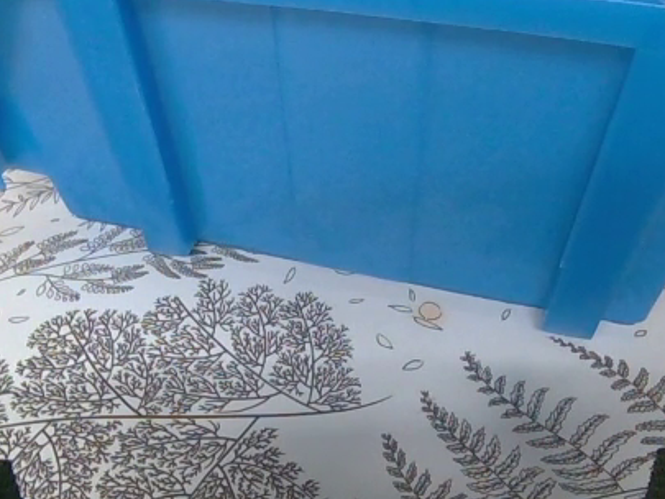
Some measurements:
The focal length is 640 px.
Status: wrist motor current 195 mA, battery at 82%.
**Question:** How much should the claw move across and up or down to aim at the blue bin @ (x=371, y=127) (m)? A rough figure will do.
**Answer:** 0.01 m to the right, 0.03 m up

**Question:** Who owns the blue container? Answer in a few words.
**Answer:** Can't tell from the photo.

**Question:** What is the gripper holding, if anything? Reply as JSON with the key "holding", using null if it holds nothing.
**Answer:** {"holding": null}

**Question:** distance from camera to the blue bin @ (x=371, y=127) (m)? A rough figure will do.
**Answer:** 0.17 m

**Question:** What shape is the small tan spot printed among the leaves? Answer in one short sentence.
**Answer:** The tan spot is round.

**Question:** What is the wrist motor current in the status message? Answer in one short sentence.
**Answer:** The wrist motor current is 195 mA.

